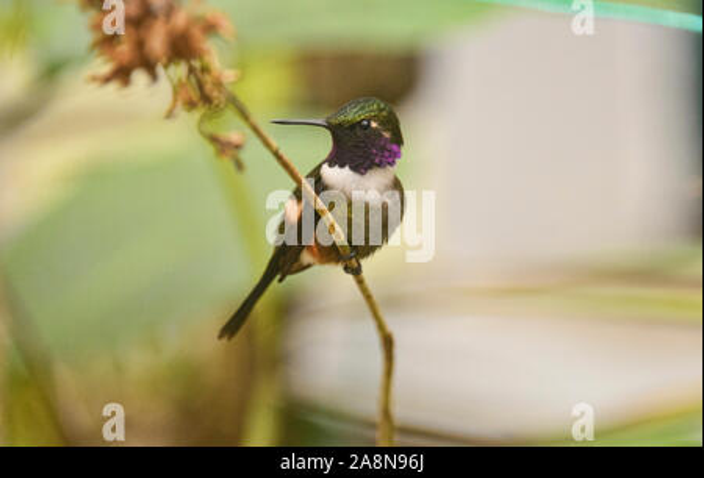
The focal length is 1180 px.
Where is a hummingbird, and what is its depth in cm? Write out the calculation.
Position in the image: (344, 181)
Edge pixels: (229, 338), (391, 110)
Size in pixels = √((391 - 229)² + (338 - 110)²) = 280 px
Real size ≈ 6.6 cm
Depth = focal length · real size / size in pixels = 1180 · 6.6 / 280 = 27.8 cm
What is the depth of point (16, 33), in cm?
37.0
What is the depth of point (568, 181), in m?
0.410
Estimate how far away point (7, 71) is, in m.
0.396
